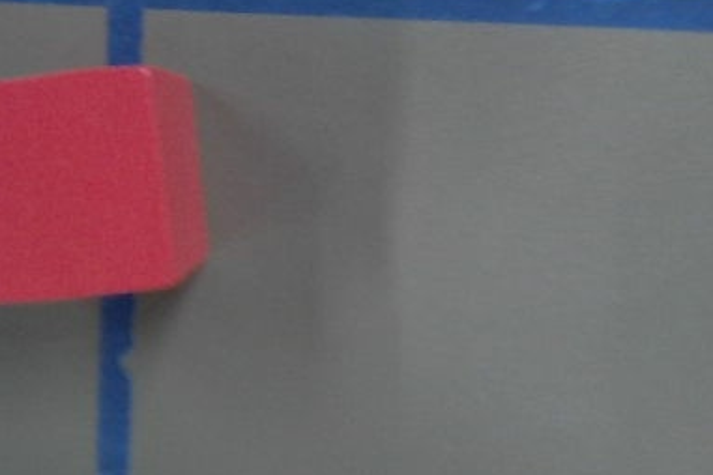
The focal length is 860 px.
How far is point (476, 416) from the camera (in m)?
0.239
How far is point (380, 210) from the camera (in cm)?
23.6
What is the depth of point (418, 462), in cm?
24.2
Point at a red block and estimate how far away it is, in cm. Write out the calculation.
Pixel: (72, 167)
Endpoints: (61, 73), (85, 296)
Span in pixels = √((85 - 61)² + (296 - 73)²) = 224 px
True span ≈ 5.0 cm
Distance = focal length · true span / span in pixels = 860 · 5.0 / 224 = 19.2 cm
